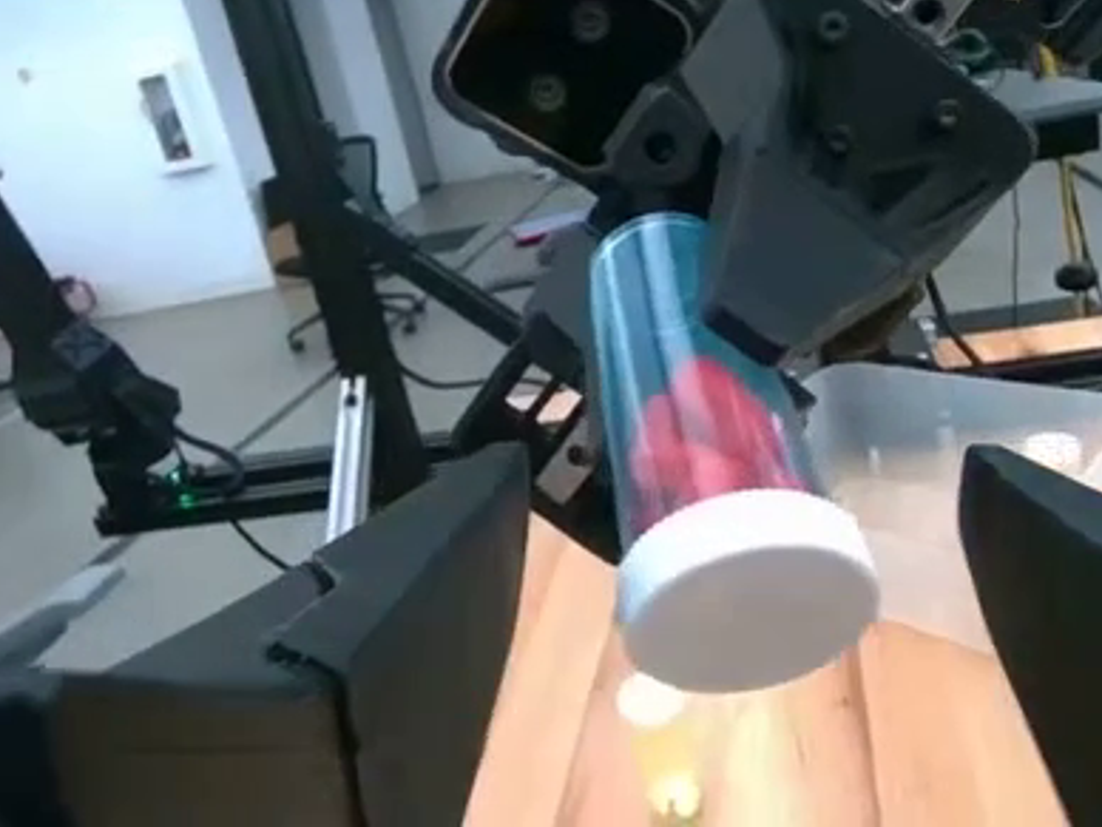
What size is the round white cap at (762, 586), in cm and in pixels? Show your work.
Actual size: about 2.8 cm
Edges: (621, 622), (871, 559)
Size in the image = sqrt((871 - 621)^2 + (622 - 559)^2) = 258 px
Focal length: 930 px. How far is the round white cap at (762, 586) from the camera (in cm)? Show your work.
Distance from the camera = focal length * actual size / size in the image = 930 * 2.8 / 258 = 10.1 cm
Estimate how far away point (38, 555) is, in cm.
275.0
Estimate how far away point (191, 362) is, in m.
4.181
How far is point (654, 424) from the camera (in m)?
0.116
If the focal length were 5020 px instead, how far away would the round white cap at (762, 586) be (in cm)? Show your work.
Distance from the camera = focal length * actual size / size in the image = 5020 * 2.8 / 258 = 54.5 cm
